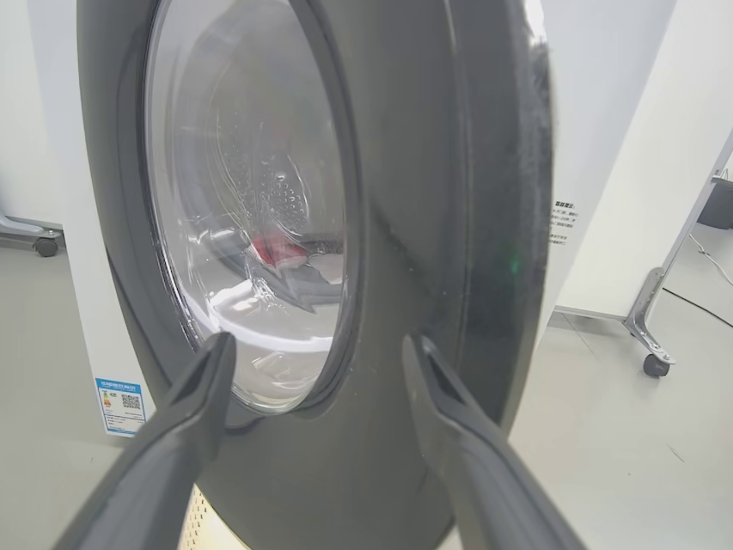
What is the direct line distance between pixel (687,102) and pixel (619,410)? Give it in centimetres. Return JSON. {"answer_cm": 66.1}
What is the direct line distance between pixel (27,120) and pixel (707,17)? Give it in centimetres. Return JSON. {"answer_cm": 152.3}
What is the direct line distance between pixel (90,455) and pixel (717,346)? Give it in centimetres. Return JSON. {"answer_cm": 160.0}
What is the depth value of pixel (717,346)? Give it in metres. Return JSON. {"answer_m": 1.279}
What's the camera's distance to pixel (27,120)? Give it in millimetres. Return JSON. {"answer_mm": 993}
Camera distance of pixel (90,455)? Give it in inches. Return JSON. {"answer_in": 22.4}
